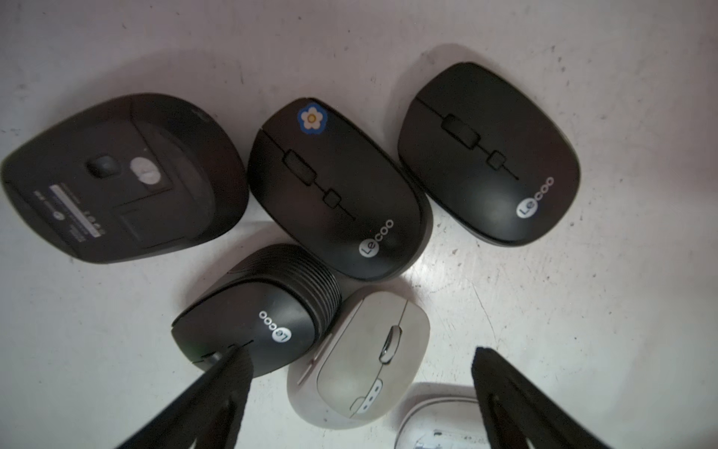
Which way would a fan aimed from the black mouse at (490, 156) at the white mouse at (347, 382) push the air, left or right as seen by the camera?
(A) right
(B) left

(B) left

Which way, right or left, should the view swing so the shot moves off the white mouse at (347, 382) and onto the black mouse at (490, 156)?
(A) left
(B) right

(B) right

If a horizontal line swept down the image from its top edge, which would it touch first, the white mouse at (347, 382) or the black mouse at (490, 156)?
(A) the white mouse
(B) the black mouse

(B) the black mouse

